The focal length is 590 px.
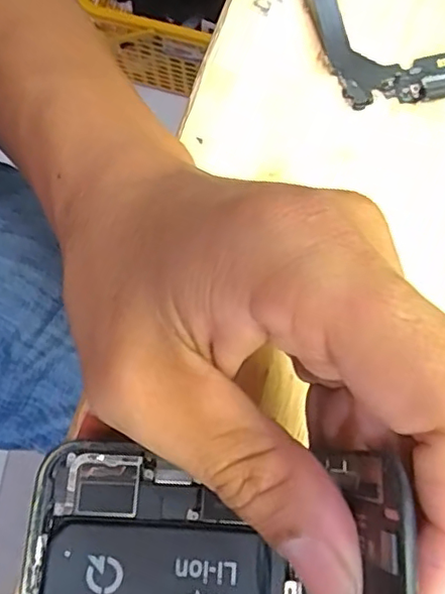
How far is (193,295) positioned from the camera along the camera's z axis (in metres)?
0.117

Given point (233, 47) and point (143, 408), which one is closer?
point (143, 408)

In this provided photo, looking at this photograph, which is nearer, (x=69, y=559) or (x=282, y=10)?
(x=69, y=559)

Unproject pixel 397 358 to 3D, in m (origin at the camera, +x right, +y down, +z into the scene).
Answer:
(0.028, 0.010, 0.095)

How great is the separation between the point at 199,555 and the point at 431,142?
0.166 m

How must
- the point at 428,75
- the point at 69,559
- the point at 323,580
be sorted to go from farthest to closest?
the point at 428,75 → the point at 69,559 → the point at 323,580

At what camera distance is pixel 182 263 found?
11.7 cm

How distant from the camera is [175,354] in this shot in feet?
0.408

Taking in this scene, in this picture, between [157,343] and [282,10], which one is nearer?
[157,343]

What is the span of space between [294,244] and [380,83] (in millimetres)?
139

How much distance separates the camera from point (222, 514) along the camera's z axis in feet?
0.566

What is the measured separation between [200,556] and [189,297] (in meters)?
0.088

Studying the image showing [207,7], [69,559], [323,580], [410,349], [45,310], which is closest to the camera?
[410,349]

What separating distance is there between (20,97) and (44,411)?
0.701 feet

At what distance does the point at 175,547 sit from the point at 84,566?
2.5cm

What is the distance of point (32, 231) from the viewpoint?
329 millimetres

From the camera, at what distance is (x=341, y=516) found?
12.1cm

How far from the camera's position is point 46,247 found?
0.328m

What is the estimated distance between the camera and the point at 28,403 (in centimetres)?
34.4

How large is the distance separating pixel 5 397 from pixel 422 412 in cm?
29.3

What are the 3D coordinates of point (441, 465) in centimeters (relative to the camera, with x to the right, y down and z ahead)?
(3.5, 2.7, 9.5)

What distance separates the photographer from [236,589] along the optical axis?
0.166m

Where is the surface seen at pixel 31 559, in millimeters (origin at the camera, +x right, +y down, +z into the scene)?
(-53, 72, 168)
